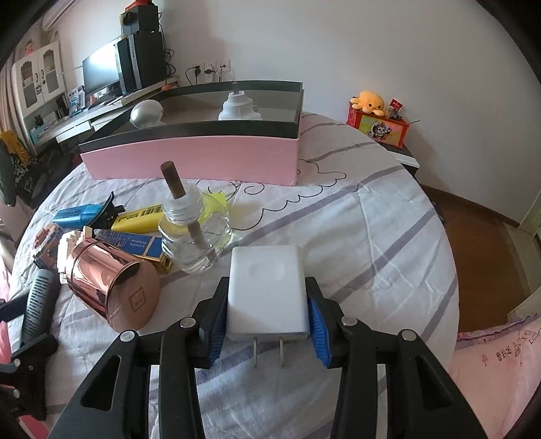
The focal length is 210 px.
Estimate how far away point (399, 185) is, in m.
0.185
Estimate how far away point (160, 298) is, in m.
0.114
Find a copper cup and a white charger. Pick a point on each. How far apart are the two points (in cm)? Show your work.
Copper cup: pixel (117, 284), depth ≈ 8.0 cm
White charger: pixel (267, 307), depth ≈ 9.2 cm
Difference across the image ≈ 7.3 cm
Depth difference = 9.2 - 8.0 = 1.2 cm
Distance = √(difference across the image² + depth difference²) = √(7.3² + 1.2²) = 7.4 cm
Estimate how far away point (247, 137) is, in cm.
15.5
